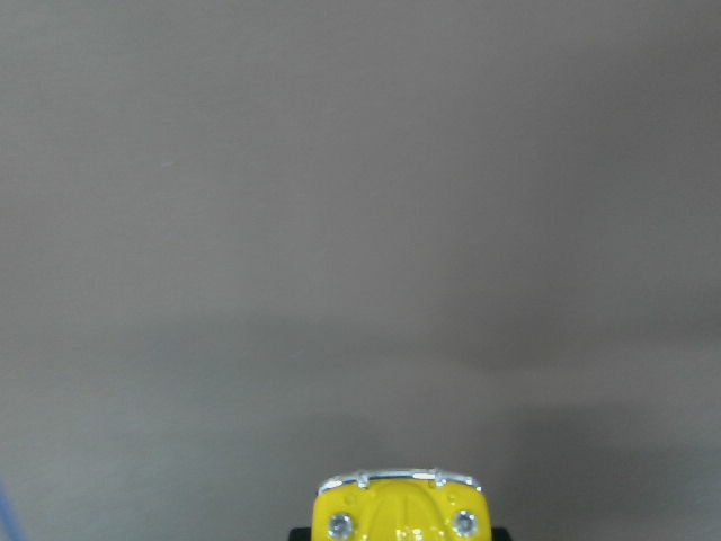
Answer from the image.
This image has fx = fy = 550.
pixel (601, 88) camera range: 18.9 centimeters.
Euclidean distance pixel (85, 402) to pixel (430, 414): 16.6 centimeters.
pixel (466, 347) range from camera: 23.2 centimeters.
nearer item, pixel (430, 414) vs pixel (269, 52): Pixel (269, 52).
